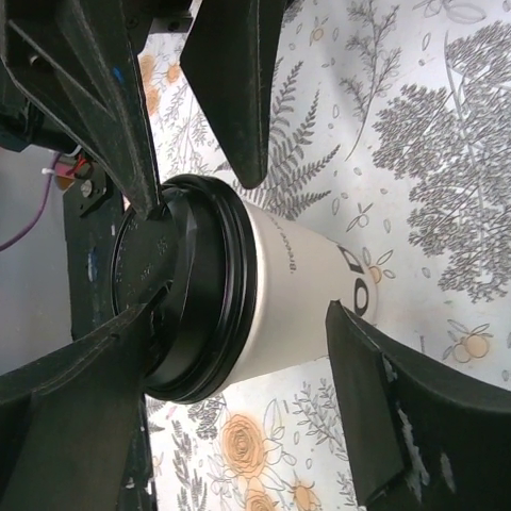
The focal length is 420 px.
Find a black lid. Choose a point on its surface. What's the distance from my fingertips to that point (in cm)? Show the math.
Where the fingertips would meet: at (239, 314), depth ≈ 14.9 cm
Black lid: at (203, 316), depth ≈ 13.5 cm
Forward = object depth − fingertip depth = 13.5 − 14.9 = -1.4 cm
Right of the fingertips ≈ -1.1 cm
Down from the fingertips ≈ -0.1 cm
Distance = √(forward² + right² + down²) = √((-1.4)² + (-1.1)² + (-0.1)²) = 1.8 cm
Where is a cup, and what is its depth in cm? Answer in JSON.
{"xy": [258, 279], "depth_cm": 14.1}
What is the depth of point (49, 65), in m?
0.162
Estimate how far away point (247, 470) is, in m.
0.275
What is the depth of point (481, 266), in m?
0.191
